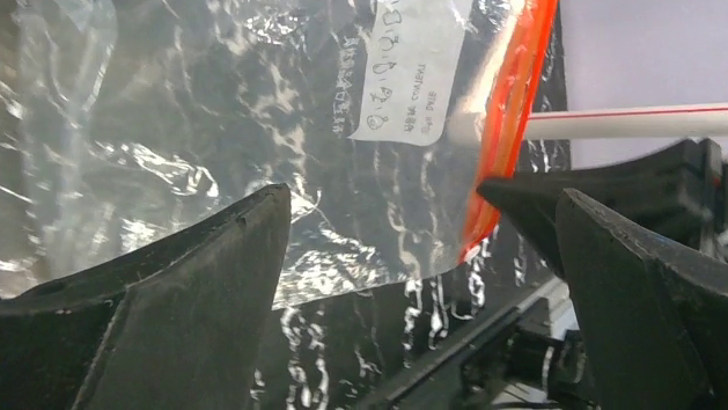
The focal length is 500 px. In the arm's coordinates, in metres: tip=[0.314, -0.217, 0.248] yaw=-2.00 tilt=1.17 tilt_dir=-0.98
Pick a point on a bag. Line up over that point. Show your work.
Bag: pixel (272, 42)
Going straight down, the gripper lands at: (117, 171)
Error right in the image ≈ 0.101 m
Error up in the image ≈ 0.092 m
Image right, in the arm's axes = (cos(yaw), sin(yaw)) = (cos(-2.00), sin(-2.00)) = (-0.416, -0.909)
Image up, in the arm's axes = (-sin(yaw), cos(yaw)) = (0.909, -0.416)
Move = error right · image right + error up · image up = 0.101 · (-0.416, -0.909) + 0.092 · (0.909, -0.416) = (0.042, -0.130) m
Target = tip + move = (0.314, -0.217) + (0.042, -0.130) = (0.356, -0.347) m
Length of the move = √(0.042² + (-0.130)²) = 0.137 m
Lined up before the move (within 0.02 m)? 0.137 ≥ 0.02, so no
